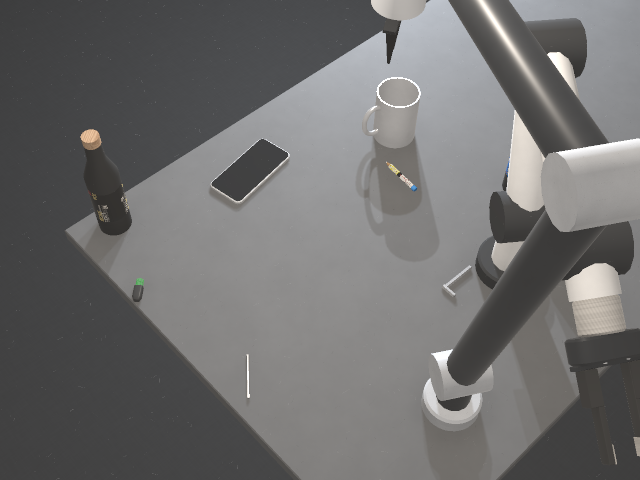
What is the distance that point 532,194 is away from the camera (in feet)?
4.347

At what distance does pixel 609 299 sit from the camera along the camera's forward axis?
42.07 inches

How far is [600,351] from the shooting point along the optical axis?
3.473 ft

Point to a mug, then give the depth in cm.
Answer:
(394,119), 161.7 cm

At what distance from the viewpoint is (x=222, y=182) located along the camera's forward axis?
161.2 cm

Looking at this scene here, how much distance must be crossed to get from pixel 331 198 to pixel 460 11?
0.712 meters

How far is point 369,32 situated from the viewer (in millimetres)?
3304

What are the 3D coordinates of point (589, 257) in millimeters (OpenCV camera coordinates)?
(341, 22, 1065)

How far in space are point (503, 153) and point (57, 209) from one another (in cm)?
163.4

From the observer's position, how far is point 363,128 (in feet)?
5.373

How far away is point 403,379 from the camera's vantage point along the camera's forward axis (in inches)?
54.18

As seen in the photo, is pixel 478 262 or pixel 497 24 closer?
pixel 497 24

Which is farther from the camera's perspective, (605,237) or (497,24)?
(605,237)

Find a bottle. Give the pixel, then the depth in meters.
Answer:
[105,187], 1.437 meters

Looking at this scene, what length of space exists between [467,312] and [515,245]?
14.6 cm

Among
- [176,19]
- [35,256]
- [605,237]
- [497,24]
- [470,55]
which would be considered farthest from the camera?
[176,19]

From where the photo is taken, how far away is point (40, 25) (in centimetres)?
330.3

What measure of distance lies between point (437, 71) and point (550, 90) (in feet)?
3.470

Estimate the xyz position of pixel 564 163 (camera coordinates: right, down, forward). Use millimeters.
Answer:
(206, -64, 709)
